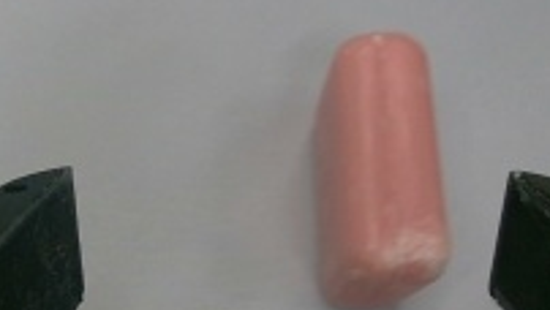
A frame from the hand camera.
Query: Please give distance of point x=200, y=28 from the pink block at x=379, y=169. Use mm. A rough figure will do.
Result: 112 millimetres
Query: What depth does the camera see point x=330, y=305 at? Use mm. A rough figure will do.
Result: 202 millimetres
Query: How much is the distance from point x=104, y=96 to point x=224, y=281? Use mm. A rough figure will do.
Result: 86 millimetres
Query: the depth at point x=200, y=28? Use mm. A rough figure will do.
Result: 244 millimetres
